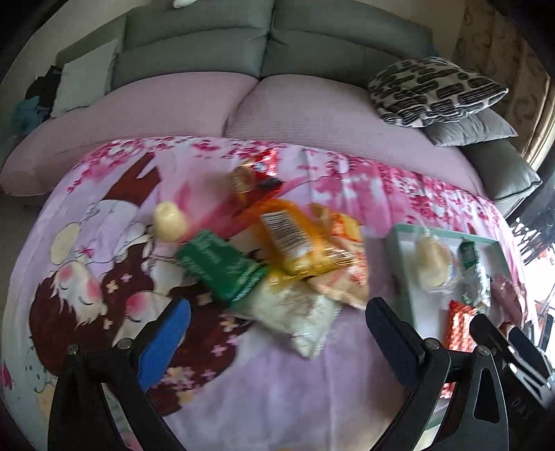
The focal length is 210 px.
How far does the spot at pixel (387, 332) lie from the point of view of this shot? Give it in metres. Estimated at 0.08 metres.
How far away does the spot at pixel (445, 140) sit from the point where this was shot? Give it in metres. Roughly 0.40 metres.
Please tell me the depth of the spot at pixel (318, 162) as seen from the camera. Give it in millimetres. That's 310 millimetres.
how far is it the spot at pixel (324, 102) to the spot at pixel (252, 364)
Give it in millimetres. Best guess: 544 millimetres.
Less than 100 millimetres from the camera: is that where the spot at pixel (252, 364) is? no
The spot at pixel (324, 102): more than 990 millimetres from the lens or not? no
